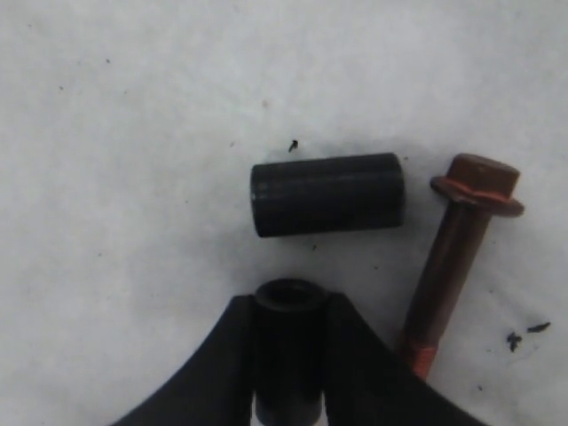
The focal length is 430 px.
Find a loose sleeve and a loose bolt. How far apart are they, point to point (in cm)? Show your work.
Loose sleeve: at (327, 194), depth ≈ 9.9 cm
Loose bolt: at (457, 257), depth ≈ 10.4 cm
Gap in the image plane ≈ 3.5 cm
Depth gap = 10.4 − 9.9 = 0.5 cm
Total distance = √(gap in the image plane² + depth gap²) = √(3.5² + 0.5²) = 3.5 cm
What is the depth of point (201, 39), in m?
0.104
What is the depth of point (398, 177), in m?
0.098
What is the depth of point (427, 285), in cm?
10.9
